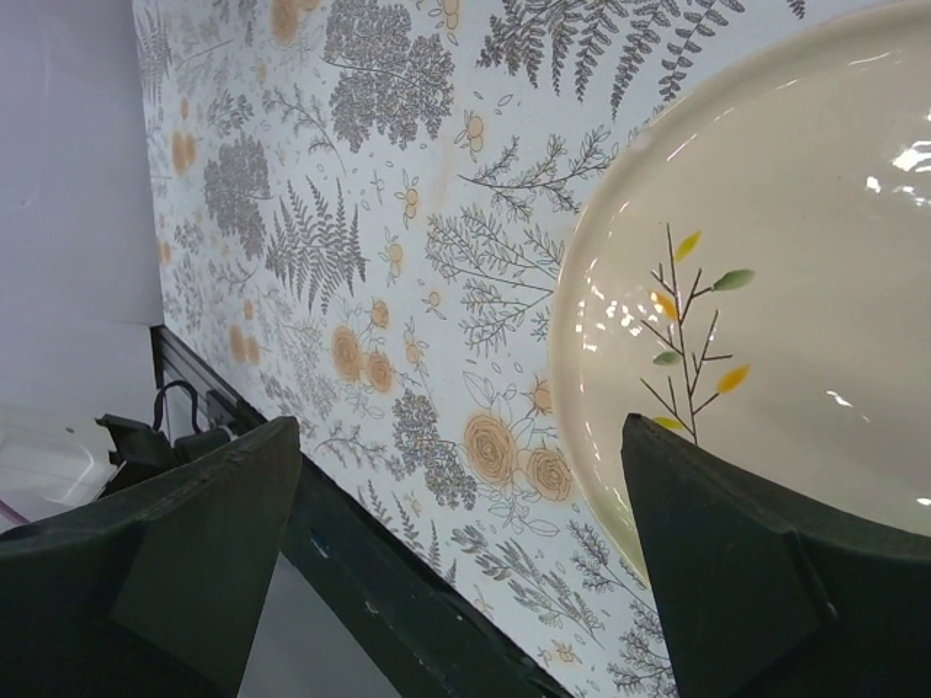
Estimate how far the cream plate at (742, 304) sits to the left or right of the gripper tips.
92mm to the right
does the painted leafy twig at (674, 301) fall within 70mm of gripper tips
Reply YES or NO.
NO
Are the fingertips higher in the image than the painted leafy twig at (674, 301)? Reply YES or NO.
NO
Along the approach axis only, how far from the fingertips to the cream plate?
52mm
